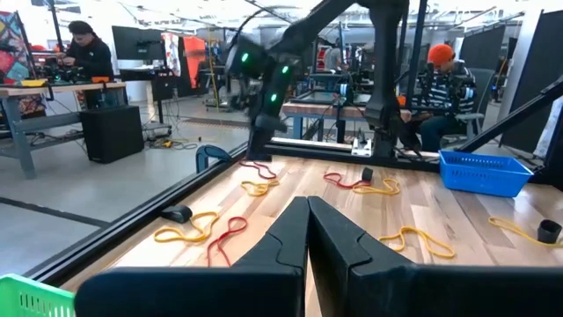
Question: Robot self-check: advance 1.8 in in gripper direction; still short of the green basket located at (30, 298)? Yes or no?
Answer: yes

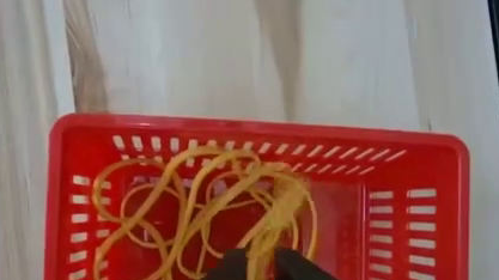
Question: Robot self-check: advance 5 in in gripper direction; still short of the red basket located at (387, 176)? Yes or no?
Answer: no

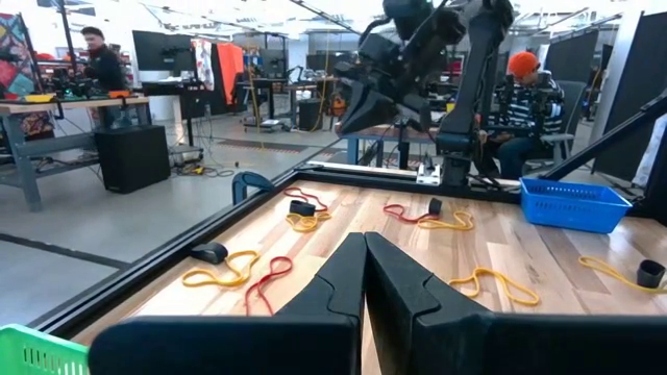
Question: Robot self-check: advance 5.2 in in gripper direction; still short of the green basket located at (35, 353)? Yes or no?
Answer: no

